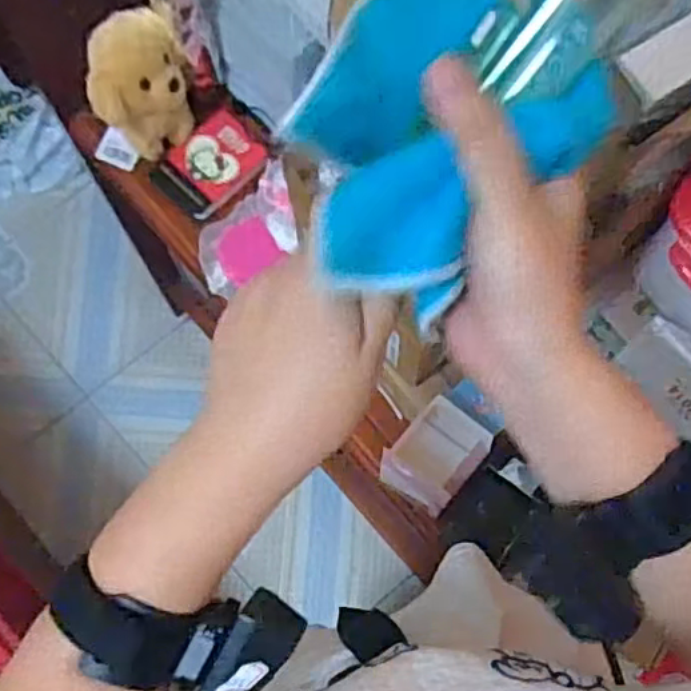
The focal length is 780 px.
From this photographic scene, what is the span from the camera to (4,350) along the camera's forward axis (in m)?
1.485

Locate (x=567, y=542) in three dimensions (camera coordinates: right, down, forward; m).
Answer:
(0.101, 0.089, 0.335)

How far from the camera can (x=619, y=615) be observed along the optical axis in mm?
324

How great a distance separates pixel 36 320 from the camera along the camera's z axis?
151.4cm

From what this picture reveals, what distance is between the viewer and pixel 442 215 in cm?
30.4

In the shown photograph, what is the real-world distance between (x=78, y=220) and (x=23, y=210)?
0.331 feet

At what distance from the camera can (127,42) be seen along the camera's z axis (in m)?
0.845

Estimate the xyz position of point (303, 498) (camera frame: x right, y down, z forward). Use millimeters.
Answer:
(-71, 281, 1401)

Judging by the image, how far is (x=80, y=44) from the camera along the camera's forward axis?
0.875m

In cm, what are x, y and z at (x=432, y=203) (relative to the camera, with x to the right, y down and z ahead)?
(3.4, -4.7, 30.1)

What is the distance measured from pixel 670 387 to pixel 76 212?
1.203 metres

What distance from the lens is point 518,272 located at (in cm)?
30.9

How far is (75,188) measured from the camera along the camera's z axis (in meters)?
1.612

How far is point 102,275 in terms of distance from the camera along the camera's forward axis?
1.544 m
